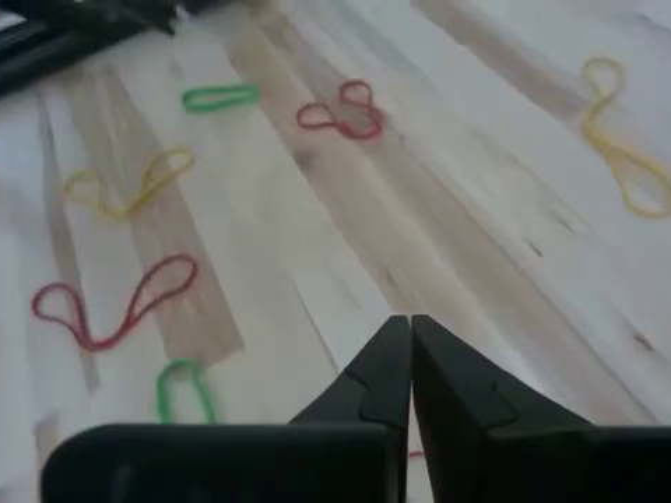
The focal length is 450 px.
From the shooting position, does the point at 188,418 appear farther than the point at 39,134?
No

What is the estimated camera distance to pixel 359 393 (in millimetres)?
66

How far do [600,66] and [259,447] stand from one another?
399mm

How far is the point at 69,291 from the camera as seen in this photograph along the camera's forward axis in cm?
33.5

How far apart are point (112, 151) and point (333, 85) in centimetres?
20.2

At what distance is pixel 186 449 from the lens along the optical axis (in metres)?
0.036

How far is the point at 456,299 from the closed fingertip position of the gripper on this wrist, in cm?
16.5

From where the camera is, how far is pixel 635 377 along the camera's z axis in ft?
0.718

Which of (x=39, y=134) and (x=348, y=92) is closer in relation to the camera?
(x=348, y=92)

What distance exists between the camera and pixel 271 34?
0.452m

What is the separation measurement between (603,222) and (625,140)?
0.237ft

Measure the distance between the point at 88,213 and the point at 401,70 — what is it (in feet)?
0.924

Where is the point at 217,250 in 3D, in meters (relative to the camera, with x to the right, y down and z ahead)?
(-0.082, 0.000, 0.324)

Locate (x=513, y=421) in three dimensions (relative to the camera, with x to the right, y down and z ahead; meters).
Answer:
(0.023, 0.022, 0.057)

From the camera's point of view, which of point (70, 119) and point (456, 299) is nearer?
point (456, 299)

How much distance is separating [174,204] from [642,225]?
32.6cm

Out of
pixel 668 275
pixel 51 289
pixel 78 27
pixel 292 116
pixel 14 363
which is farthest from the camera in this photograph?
pixel 78 27

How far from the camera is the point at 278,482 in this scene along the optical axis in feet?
0.119

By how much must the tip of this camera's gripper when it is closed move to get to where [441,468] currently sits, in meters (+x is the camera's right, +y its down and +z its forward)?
(0.001, 0.019, -0.030)

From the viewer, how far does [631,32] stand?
0.346 meters

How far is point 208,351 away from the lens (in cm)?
28.4

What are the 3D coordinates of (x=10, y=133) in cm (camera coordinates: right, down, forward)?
(-31.4, -11.5, 45.9)

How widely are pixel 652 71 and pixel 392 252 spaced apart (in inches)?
9.52

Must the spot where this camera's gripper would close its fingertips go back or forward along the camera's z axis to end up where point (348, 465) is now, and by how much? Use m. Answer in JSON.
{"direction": "back", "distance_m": 0.073}

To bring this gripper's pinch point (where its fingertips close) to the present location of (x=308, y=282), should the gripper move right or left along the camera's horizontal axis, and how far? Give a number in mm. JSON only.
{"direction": "left", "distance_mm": 35}

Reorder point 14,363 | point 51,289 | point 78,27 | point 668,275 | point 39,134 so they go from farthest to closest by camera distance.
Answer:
point 78,27 → point 39,134 → point 51,289 → point 14,363 → point 668,275

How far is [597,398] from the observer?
218mm
